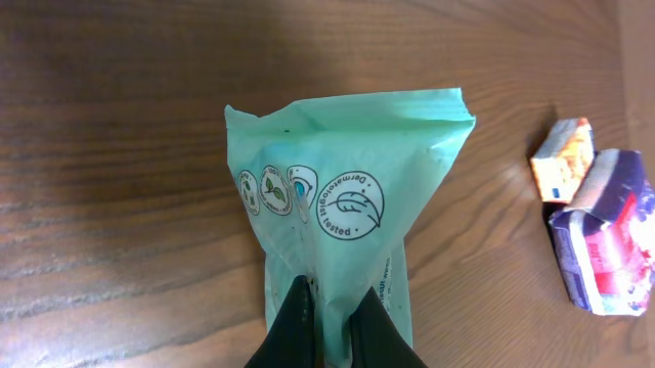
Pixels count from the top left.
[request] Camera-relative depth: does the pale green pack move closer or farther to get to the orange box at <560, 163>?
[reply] Farther
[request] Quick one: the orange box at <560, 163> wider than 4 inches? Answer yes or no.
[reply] No
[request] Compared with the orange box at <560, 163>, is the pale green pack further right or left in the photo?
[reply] Left
